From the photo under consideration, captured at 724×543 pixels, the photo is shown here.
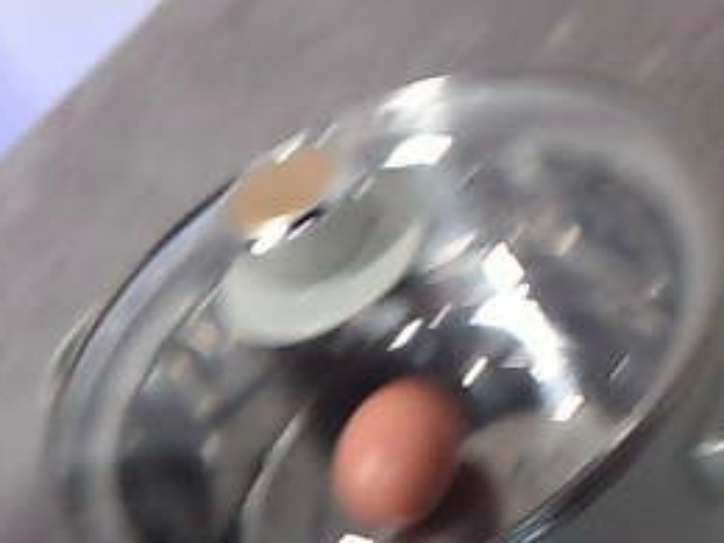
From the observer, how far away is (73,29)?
1461mm

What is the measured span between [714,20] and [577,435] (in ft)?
1.007

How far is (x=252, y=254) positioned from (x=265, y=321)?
0.020 meters

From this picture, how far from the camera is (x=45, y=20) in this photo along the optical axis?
58.79 inches

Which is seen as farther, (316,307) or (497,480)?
(497,480)

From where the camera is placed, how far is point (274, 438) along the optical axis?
19.40 inches

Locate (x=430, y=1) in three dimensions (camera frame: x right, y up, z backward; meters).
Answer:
(0.046, 0.179, -0.864)

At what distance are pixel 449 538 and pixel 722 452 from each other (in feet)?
0.491

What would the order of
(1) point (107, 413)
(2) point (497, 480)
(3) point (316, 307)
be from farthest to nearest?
(2) point (497, 480)
(1) point (107, 413)
(3) point (316, 307)

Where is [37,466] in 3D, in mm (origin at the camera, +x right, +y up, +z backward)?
(-174, -105, -678)

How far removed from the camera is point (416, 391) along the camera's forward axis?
17.62 inches

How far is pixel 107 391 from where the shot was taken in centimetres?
45.3

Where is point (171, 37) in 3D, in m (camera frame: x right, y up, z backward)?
(-0.148, 0.181, -1.021)

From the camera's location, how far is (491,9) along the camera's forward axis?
2.681 ft

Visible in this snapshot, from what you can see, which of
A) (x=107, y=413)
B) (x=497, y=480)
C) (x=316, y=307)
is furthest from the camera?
(x=497, y=480)

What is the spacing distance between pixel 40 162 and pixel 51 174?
0.103 feet

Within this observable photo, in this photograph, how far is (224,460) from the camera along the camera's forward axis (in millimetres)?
474

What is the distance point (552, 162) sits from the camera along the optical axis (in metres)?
0.439

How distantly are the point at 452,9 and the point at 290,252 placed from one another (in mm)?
508

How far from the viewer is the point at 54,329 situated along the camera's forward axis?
773mm

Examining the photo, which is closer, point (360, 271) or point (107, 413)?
point (360, 271)

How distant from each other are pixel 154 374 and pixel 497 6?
43.7 centimetres
